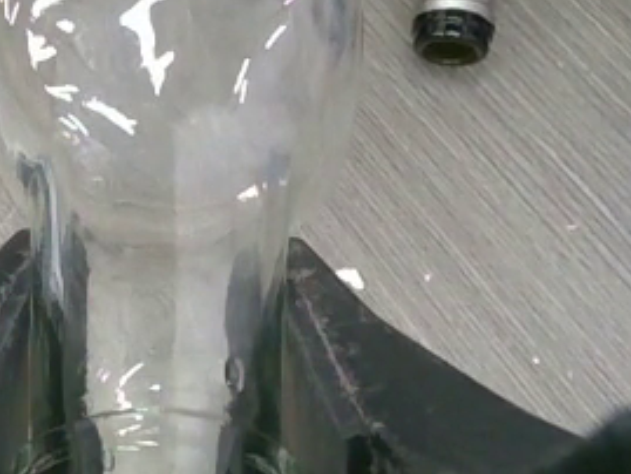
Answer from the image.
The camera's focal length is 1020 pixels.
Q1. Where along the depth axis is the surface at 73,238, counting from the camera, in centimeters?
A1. It's about 11.1 centimeters away.

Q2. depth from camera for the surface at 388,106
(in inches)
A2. Depth: 15.4 inches.

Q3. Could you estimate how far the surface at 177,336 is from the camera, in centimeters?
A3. The depth is 10.9 centimeters.

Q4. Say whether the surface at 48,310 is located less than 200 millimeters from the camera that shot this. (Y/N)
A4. Y

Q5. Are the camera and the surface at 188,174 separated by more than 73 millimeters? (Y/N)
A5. Y

